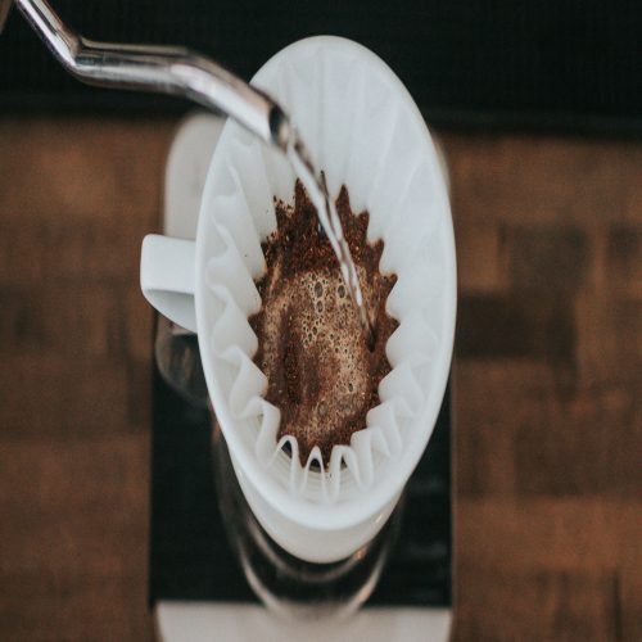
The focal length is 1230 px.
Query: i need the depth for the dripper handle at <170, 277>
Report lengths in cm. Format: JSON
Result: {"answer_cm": 27.9}
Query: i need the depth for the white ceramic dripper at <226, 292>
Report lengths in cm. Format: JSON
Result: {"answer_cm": 27.7}
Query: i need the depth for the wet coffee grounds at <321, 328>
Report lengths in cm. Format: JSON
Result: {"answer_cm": 32.3}
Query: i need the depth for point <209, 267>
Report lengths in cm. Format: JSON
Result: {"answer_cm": 27.5}
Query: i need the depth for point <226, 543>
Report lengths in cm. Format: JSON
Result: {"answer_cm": 36.9}
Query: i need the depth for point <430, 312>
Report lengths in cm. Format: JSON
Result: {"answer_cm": 27.9}
